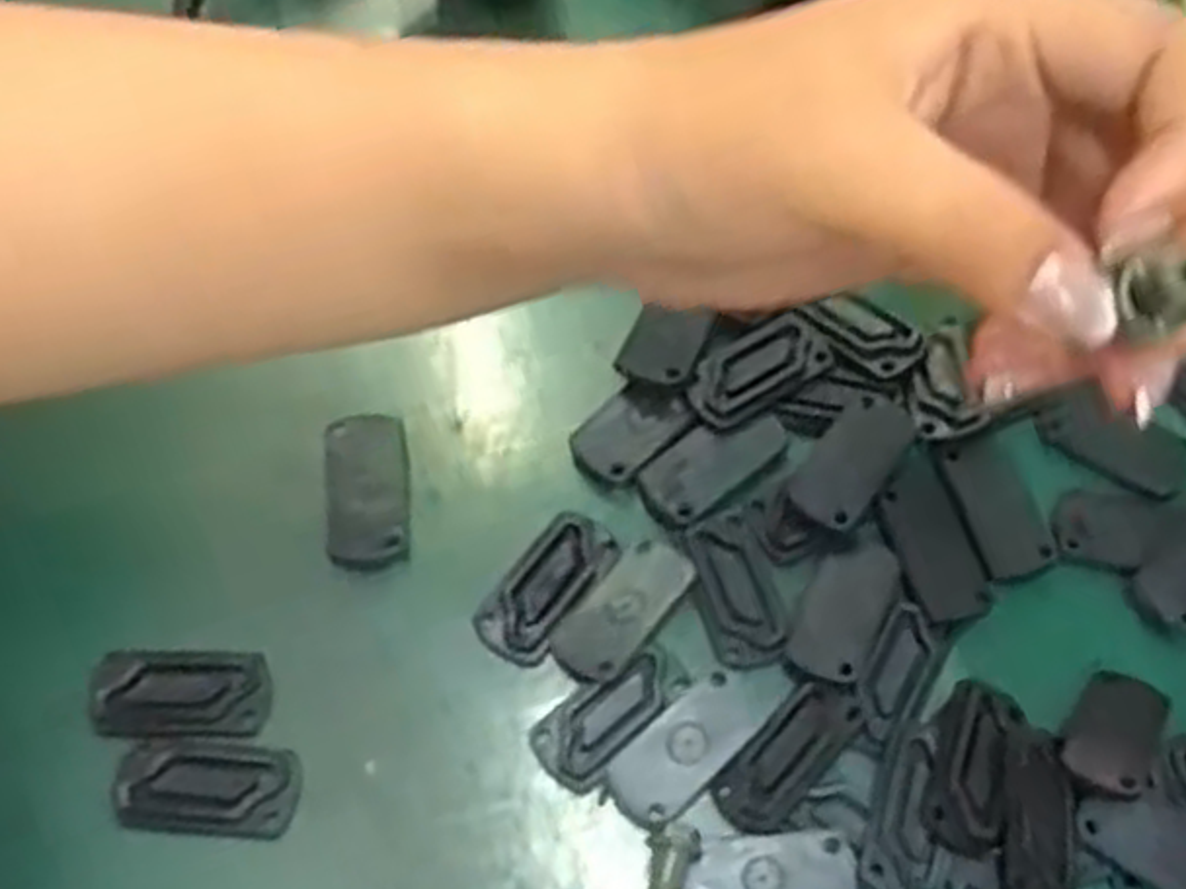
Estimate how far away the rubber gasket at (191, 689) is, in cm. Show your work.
Opposite edges: (89, 696), (271, 696)
Actual size ≈ 5.2 cm
Apparent size = 271 - 89 = 182 px
Focal length ≈ 1380 px
Distance = focal length · actual size / apparent size = 1380 · 5.2 / 182 = 39.4 cm
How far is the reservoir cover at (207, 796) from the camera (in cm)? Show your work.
Opposite edges: (112, 782), (300, 796)
Actual size ≈ 5.2 cm
Apparent size = √((300 - 112)² + (796 - 782)²) = 189 px
Distance = focal length · actual size / apparent size = 1380 · 5.2 / 189 = 38.0 cm
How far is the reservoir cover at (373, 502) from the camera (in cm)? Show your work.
Opposite edges: (365, 414), (370, 572)
Actual size ≈ 4.9 cm
Apparent size = √((370 - 365)² + (572 - 414)²) = 158 px
Distance = focal length · actual size / apparent size = 1380 · 4.9 / 158 = 42.8 cm
